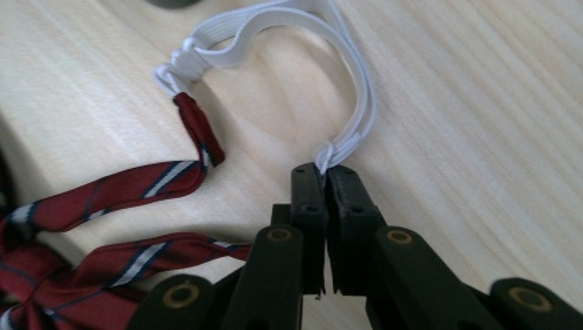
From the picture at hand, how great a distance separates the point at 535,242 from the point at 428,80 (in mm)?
77

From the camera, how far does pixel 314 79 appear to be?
0.11 m

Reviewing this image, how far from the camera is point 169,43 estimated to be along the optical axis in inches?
4.32

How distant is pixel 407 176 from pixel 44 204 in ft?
0.41

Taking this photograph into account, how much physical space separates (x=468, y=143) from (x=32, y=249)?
15.4 centimetres

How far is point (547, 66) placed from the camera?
4.36 inches

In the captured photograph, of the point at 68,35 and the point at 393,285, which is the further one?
the point at 68,35

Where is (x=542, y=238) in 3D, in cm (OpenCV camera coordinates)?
(9.9, 2.9, 11.7)

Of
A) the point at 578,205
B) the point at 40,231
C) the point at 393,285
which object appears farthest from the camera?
the point at 578,205

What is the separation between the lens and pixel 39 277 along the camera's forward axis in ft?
0.30

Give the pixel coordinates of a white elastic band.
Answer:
(275, 18)

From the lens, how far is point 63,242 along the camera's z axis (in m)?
0.10

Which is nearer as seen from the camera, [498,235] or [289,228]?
[289,228]

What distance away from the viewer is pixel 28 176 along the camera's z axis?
113mm

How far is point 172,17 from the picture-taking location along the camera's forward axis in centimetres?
10.9

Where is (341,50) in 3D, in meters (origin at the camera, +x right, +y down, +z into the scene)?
(0.018, -0.041, 0.105)

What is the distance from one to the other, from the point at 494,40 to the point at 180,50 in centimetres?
11.5

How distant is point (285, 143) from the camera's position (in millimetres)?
113
